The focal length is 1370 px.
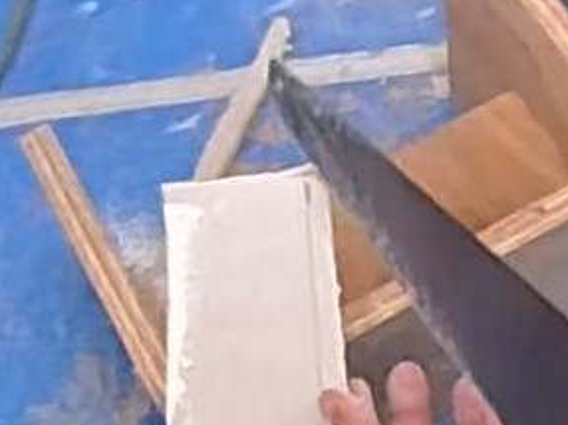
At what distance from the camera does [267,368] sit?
67.3 centimetres

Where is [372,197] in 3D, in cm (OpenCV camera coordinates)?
(3.9, -0.7, 60.5)

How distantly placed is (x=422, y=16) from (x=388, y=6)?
0.028 metres

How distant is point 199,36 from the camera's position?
1.035 m

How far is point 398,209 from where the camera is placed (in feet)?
1.906

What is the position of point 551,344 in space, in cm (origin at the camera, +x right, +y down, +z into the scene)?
(9.5, 4.7, 48.9)

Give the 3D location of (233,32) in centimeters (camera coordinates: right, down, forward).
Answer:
(-3.8, -13.6, 103.4)

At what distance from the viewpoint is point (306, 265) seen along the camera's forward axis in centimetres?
69.7

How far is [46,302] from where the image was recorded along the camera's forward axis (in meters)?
0.931

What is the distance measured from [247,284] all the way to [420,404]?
10.6 centimetres

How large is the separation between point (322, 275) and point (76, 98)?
1.193 ft

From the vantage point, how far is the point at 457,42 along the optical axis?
2.945ft

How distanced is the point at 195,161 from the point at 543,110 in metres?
0.266

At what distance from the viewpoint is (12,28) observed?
1.047 m

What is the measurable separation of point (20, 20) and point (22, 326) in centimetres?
25.9

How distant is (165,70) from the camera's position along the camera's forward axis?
3.348 ft

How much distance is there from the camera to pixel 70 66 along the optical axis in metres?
1.019
